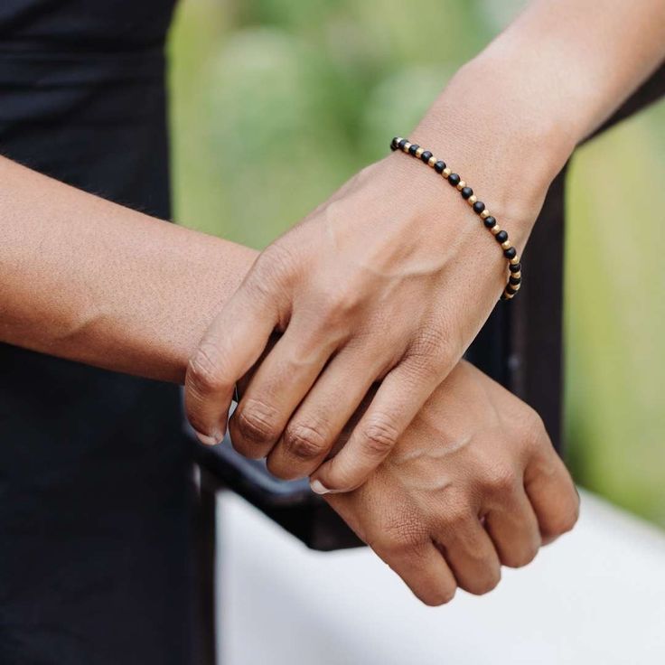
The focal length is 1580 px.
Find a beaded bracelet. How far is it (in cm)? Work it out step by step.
Location: (475, 205)
Opposite edges: (399, 136), (520, 283)
Size in pixels = sqrt((520 - 399)^2 + (283 - 136)^2) = 190 px
Real size ≈ 6.6 cm
Depth = focal length * real size / size in pixels = 1580 * 6.6 / 190 = 54.9 cm
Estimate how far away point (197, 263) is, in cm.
55.0
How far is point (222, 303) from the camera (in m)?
0.545
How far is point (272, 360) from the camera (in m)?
0.522
